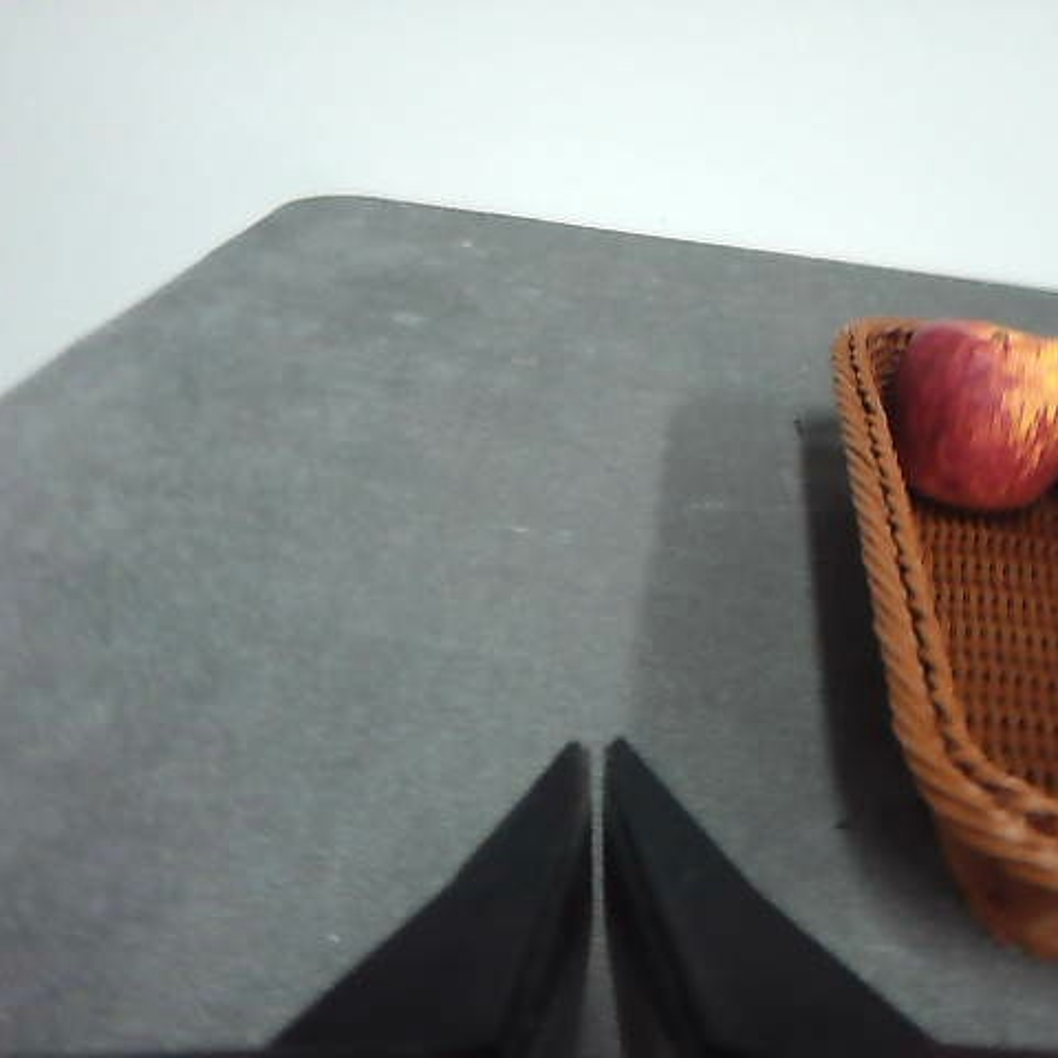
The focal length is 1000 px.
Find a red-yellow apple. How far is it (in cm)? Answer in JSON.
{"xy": [986, 391], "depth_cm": 36.1}
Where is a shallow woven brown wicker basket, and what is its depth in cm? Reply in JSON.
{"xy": [1006, 627], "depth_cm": 33.7}
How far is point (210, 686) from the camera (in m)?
0.289
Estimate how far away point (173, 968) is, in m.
0.217
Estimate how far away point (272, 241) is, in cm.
62.3
